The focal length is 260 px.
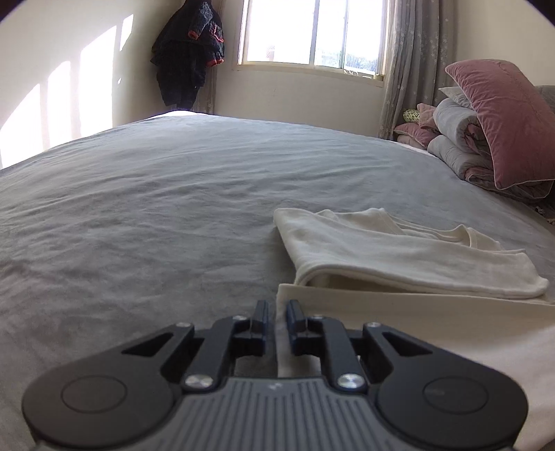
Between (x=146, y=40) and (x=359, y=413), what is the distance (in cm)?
253.3

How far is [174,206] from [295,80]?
2.258 meters

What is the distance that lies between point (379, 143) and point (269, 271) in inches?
41.61

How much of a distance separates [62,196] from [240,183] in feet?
0.970

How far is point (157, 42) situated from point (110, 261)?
2413 mm

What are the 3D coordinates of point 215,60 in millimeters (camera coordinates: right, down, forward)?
(-515, -1591, 1784)

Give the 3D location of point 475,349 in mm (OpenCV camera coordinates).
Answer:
(147, 77, 137)

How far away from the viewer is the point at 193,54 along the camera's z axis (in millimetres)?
1648

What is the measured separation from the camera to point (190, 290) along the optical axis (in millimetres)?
179

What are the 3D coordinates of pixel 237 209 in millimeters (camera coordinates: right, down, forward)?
(-46, -42, 304)

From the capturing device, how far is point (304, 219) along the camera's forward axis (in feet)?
0.793

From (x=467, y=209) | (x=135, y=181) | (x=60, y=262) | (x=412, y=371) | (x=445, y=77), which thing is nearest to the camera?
(x=412, y=371)

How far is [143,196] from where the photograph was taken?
1.034ft

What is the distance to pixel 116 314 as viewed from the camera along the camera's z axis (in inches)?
5.80

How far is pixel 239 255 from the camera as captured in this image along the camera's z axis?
224mm

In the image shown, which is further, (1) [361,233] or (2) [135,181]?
(2) [135,181]

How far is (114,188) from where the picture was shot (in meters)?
0.329

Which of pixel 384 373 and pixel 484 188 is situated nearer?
pixel 384 373

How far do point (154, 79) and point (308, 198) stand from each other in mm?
2260

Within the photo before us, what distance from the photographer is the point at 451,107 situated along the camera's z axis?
32.51 inches

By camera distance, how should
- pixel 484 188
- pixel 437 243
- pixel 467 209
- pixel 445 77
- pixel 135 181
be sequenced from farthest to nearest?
1. pixel 445 77
2. pixel 484 188
3. pixel 467 209
4. pixel 135 181
5. pixel 437 243

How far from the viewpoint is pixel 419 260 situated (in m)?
0.222

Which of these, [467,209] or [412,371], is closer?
[412,371]
